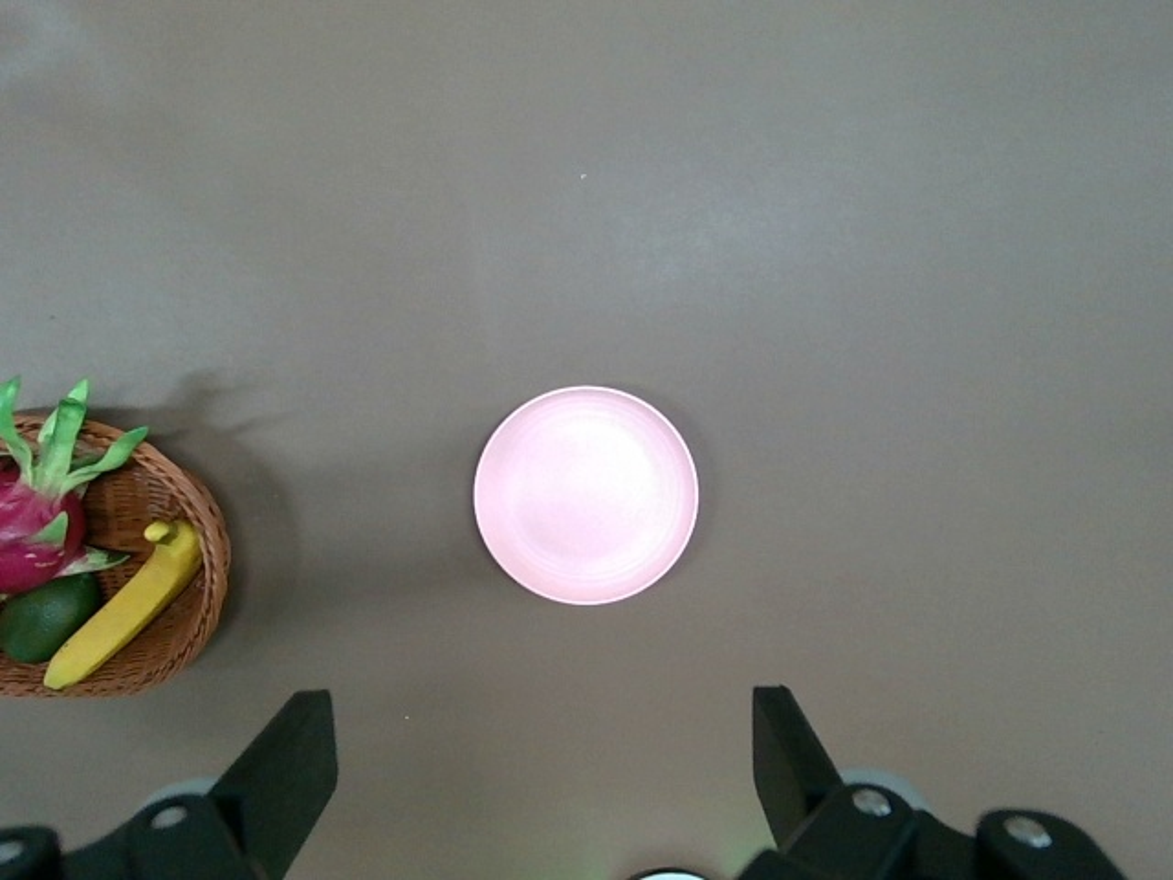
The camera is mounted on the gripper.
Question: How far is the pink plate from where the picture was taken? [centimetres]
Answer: 63.9 cm

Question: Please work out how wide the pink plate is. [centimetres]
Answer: 19.6 cm

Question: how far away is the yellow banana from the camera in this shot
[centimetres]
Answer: 60.1 cm

